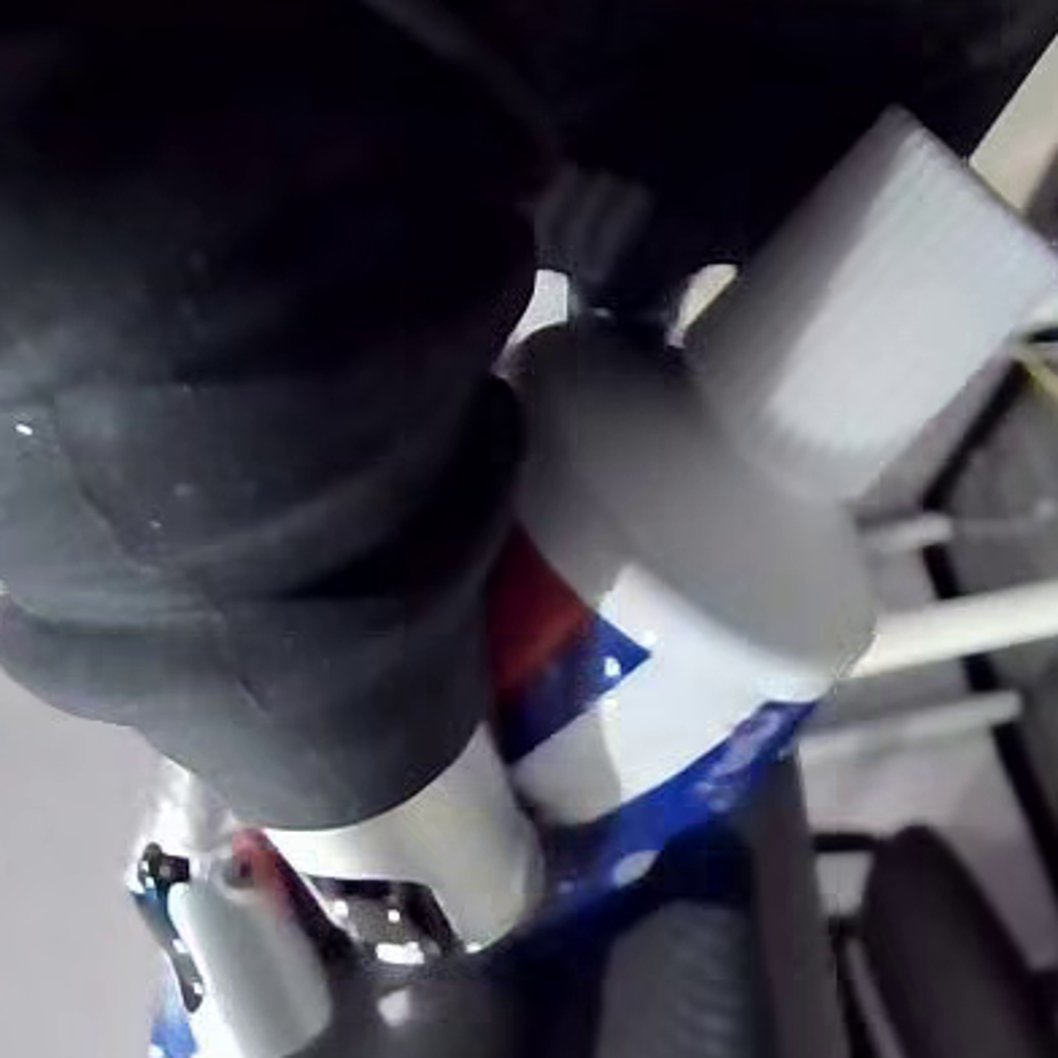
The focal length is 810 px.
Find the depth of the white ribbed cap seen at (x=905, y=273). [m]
0.077 meters.
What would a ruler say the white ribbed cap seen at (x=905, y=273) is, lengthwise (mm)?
39 millimeters.
